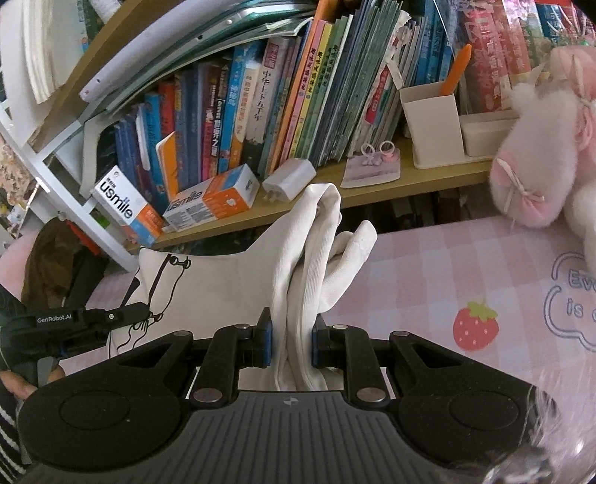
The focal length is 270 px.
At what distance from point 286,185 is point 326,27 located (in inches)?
7.21

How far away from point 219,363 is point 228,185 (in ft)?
0.976

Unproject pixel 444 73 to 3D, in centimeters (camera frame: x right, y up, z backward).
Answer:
(15.6, 17.4, -20.4)

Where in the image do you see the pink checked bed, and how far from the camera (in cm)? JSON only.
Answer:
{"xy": [428, 268], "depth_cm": 22.4}

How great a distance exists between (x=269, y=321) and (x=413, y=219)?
12.31 inches

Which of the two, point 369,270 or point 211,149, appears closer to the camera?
point 369,270

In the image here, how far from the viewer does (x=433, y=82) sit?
0.217 m

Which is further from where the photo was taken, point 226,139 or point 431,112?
point 226,139

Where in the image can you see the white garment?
[238,283]

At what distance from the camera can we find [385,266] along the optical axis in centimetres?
25.0

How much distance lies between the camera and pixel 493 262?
7.56 inches

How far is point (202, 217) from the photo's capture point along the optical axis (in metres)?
0.379

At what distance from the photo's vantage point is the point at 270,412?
5.2 centimetres

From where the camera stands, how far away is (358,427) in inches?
1.80

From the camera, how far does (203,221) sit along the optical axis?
386 mm

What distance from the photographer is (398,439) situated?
0.041 metres

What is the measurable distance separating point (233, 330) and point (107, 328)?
0.648ft

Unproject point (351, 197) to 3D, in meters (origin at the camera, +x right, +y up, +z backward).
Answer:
(0.065, 0.053, -0.280)

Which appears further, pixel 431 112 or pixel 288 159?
pixel 288 159
